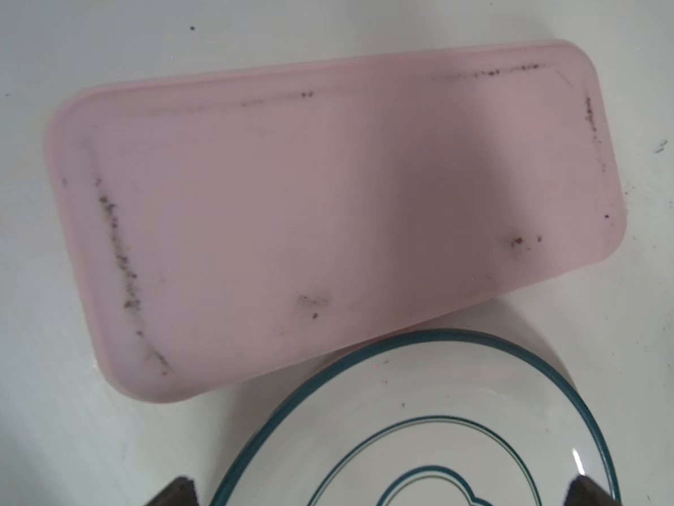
1. Distance, the point at [72, 168] to the point at [463, 293]?
A. 6.1 centimetres B. 12.5 centimetres
B
2. Estimate how far from the lens the point at [547, 476] is.
A. 31.1 centimetres B. 16.3 centimetres
B
3. Work out which of the point at [72, 168] and the point at [673, 281] is closer to the camera.
A. the point at [673, 281] B. the point at [72, 168]
B
4. What's the distance to the point at [463, 293] from the camera position?
A. 13.5 centimetres B. 2.2 centimetres C. 7.3 centimetres D. 4.0 centimetres
A
5. What depth does the camera see the point at [260, 208] at?
A. 26.9 centimetres B. 5.6 centimetres C. 58.9 centimetres D. 12.2 centimetres
D
6. At what distance from the camera does the point at [451, 169] appear?
A. 6.8 centimetres B. 13.6 centimetres C. 4.8 centimetres D. 9.6 centimetres
B
7. Find the depth of the point at [213, 319].
A. 11.8 centimetres B. 22.7 centimetres
A
